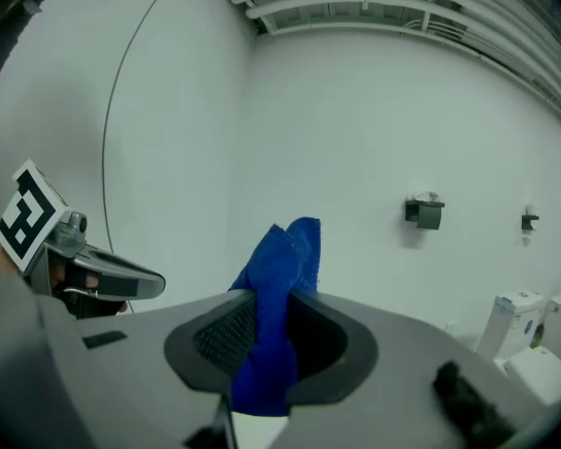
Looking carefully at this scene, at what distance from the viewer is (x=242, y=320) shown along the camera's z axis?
8.1cm

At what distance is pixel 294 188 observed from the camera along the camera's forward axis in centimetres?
84.3

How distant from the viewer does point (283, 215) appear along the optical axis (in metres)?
0.867

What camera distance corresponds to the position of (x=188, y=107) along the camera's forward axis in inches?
21.92

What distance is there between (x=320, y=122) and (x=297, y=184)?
39.6 cm

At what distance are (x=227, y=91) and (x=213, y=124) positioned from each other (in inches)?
11.25

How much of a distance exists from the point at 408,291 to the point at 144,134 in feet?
4.730

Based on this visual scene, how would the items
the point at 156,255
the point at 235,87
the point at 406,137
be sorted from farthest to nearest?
the point at 235,87 → the point at 406,137 → the point at 156,255

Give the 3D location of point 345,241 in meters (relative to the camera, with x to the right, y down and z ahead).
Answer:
(0.341, 0.089, 0.785)

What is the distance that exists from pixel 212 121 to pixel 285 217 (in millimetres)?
685

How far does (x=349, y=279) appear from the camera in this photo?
787mm

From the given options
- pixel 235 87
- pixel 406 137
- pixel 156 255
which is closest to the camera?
pixel 156 255

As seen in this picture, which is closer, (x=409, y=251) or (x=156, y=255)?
(x=156, y=255)

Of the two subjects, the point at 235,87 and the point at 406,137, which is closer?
the point at 406,137

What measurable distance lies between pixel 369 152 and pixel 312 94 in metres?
0.508

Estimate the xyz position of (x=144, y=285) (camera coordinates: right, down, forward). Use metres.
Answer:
(-0.132, 0.063, 0.118)

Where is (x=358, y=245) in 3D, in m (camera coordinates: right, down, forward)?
(0.405, 0.111, 0.769)

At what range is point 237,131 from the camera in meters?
0.922

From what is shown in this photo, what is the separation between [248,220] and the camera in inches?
36.31

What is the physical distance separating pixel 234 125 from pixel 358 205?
919 millimetres

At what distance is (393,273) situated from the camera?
2.369ft

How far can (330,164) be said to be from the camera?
78.6 centimetres
